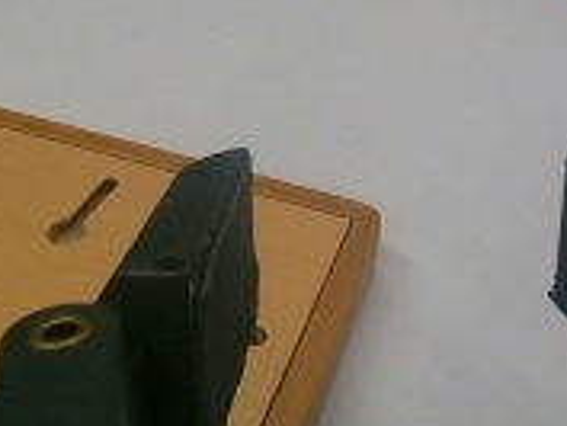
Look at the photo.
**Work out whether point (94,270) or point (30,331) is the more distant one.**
Point (94,270).

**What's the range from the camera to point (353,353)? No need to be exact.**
About 8 inches.

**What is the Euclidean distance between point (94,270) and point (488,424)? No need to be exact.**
About 5 inches.

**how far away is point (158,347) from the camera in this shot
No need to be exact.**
About 3 inches.

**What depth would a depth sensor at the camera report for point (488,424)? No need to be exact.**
About 8 inches.

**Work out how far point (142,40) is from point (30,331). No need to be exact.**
About 11 inches.

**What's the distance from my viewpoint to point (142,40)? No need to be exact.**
About 13 inches.

